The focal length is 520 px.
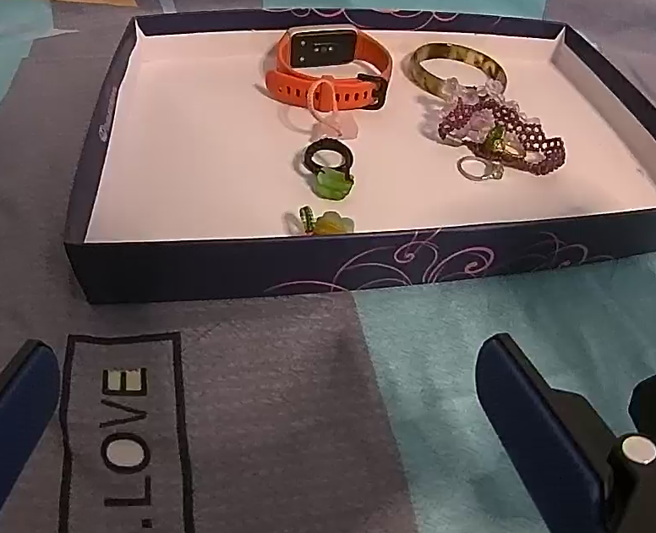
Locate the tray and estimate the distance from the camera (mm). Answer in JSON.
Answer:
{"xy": [499, 261], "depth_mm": 194}

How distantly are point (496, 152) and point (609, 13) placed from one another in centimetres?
31.9

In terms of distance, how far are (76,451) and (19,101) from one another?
21.1 centimetres

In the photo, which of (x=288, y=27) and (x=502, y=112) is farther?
(x=288, y=27)

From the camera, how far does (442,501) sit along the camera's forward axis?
0.476 ft

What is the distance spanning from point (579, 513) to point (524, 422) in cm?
2.5

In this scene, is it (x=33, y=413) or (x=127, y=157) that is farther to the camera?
(x=127, y=157)

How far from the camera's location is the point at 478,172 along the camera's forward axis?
9.60 inches

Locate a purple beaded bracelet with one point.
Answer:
[503, 141]

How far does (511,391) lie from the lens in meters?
0.10

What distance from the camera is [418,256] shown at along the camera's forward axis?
18.2 cm

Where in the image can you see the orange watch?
(325,67)

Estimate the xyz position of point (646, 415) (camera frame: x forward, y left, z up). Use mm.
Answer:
(116, -85, -42)

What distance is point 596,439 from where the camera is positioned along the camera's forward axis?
0.257 feet

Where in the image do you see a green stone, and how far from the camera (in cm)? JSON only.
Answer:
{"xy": [330, 167], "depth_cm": 22.1}

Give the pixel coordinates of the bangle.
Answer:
(456, 67)

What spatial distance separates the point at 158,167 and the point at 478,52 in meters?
0.22

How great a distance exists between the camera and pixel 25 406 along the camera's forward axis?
3.45 inches

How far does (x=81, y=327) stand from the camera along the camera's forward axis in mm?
168

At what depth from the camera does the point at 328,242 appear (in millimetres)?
168

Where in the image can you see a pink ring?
(330, 112)

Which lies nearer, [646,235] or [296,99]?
[646,235]

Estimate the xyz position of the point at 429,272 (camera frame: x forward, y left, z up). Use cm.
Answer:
(19.1, -3.8, -0.3)
